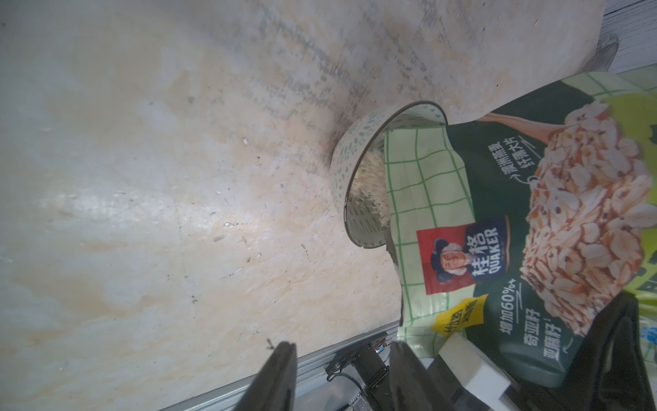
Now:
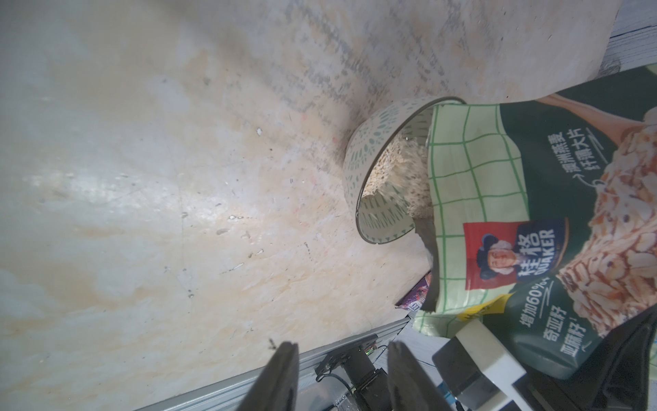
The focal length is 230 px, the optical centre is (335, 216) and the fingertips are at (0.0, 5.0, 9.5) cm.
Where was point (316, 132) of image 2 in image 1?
[301, 137]
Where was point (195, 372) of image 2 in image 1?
[206, 374]
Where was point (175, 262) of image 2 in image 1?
[177, 270]
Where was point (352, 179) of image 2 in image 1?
[338, 186]
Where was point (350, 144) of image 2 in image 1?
[335, 148]
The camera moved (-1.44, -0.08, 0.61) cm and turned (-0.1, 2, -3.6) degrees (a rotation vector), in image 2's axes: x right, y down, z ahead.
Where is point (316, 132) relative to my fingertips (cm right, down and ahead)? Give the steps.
In image 1: (301, 137)
Lens distortion: small
Without the rotation = (301, 137) rotated by (0.1, -2, 3.6) degrees = (298, 134)
Parallax in x = 298 − 316 = -18 px
Pixels from centre = 298 − 335 = -37 px
Depth = (focal length × move right − pixels from centre × move ahead) ÷ parallax = (230 × (-1.44) − (-37) × 0.61) ÷ (-18) = (-331.2 − (-22.57)) ÷ (-18) = -308.63 ÷ (-18) = 17.1 cm
Right of the camera ≈ -1.4 cm
Down from the camera ≈ -5.9 cm
Offset = (right, down, depth) − fingertips = (-1.4, -5.9, 17.1) − (0.0, 5.0, 9.5) = (-1.4, -10.9, 7.6) cm
Between the fingers? no
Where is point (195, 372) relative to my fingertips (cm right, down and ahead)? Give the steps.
In image 1: (206, 374)
Lens distortion: small, but non-square pixels can throw off triangulation
Estimated depth ≈ 26.2 cm
Right of the camera ≈ -16.0 cm
Down from the camera ≈ 16.6 cm
Offset = (right, down, depth) − fingertips = (-16.0, 16.6, 26.2) − (0.0, 5.0, 9.5) = (-16.0, 11.6, 16.7) cm
Between the fingers? no
